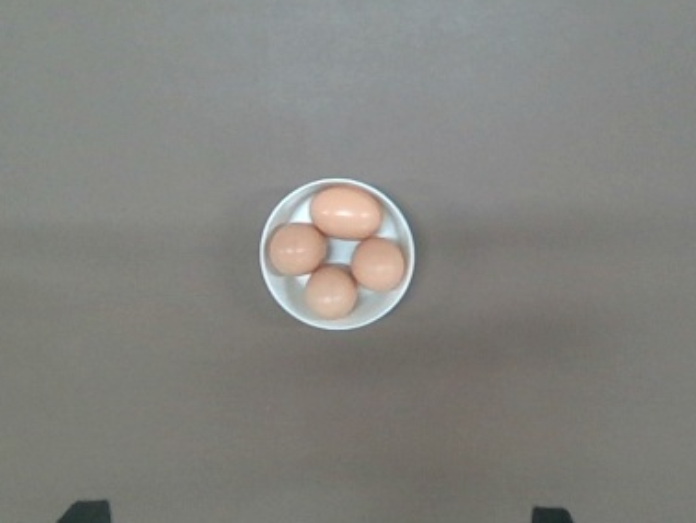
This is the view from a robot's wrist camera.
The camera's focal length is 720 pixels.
The camera is separated from pixel (24, 350) by 64 cm.
Relative to the camera, pixel (650, 4) sits at a depth of 54 cm.
The distance between the lens and pixel (426, 61) is 56 cm.
The estimated depth of pixel (632, 264) from the camera is 58 cm.
